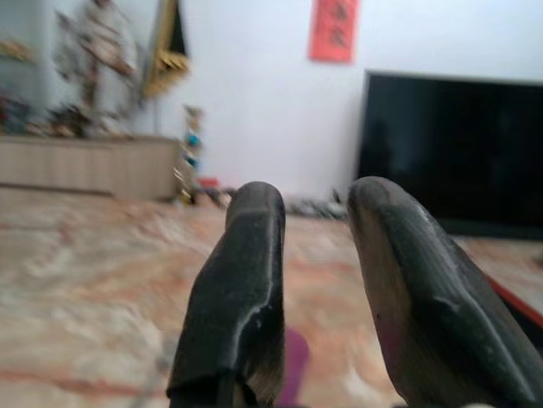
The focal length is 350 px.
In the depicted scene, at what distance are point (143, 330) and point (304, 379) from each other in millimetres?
170

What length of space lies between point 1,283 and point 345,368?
1.374ft

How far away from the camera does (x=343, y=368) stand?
1.035 ft

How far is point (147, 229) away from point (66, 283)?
0.286 metres

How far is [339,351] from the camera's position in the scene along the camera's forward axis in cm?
34.3

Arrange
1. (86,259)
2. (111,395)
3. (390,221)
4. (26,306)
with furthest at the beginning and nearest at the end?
(86,259) > (26,306) > (111,395) > (390,221)

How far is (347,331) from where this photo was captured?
0.381 metres

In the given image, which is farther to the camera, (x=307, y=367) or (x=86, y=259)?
(x=86, y=259)

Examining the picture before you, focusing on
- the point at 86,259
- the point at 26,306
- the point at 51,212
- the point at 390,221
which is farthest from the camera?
the point at 51,212

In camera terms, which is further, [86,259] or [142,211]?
[142,211]

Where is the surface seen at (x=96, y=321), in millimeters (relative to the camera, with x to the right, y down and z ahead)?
(-183, 122, 362)

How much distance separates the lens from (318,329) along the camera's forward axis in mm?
380

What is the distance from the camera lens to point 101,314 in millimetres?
378

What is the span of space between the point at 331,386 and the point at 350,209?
24.4 cm

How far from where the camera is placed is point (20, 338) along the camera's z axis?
1.062ft

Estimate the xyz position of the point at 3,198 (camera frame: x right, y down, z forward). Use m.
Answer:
(-0.659, -0.014, 0.853)

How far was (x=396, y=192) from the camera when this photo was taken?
0.081m

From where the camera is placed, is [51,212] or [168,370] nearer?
[168,370]

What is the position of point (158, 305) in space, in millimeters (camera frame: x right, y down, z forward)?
(-133, 119, 409)

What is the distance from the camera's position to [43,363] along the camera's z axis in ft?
0.962

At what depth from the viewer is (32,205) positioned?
83.6 cm

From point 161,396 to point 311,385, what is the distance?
0.120m

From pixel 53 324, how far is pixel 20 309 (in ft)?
0.184
